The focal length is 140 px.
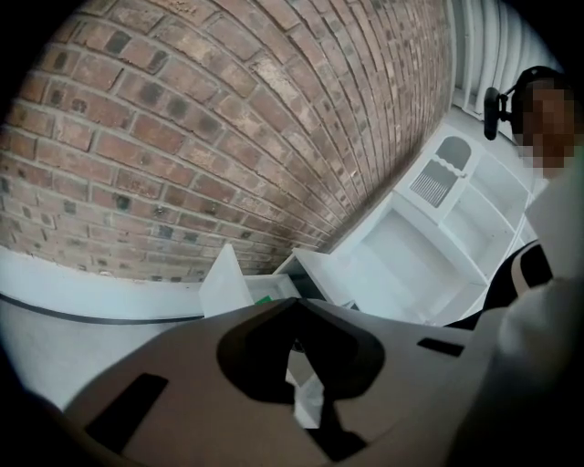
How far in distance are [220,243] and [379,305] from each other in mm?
978

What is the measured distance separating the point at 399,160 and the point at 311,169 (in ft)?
2.488

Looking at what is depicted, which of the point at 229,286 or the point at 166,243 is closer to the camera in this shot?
the point at 229,286

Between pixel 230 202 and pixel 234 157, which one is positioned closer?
pixel 234 157

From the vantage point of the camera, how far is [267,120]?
10.56 inches

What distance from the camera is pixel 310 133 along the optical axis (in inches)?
13.62

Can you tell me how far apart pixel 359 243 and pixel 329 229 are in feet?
0.908

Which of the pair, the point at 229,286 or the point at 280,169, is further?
the point at 280,169

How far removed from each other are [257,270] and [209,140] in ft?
2.095

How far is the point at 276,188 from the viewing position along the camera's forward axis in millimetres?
424

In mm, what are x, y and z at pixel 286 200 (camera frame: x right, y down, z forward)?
(-27, -115, 488)

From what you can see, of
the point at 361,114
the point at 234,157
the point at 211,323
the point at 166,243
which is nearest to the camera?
the point at 211,323

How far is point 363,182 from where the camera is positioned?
2.254ft

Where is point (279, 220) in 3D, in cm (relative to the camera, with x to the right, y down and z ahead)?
(-5.8, -4.7, 54.2)

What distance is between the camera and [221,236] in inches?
17.20

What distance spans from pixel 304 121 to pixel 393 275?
0.968 m

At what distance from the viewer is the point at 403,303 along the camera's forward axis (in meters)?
0.684

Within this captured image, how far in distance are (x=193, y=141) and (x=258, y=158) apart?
0.158m

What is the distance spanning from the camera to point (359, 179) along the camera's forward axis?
2.110 feet

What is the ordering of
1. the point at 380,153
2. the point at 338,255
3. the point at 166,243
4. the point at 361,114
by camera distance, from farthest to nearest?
the point at 338,255
the point at 380,153
the point at 361,114
the point at 166,243

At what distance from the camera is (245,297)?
0.748 ft

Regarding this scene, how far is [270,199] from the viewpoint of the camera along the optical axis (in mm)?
444

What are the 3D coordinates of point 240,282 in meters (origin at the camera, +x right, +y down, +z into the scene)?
(-0.103, 0.096, 0.245)
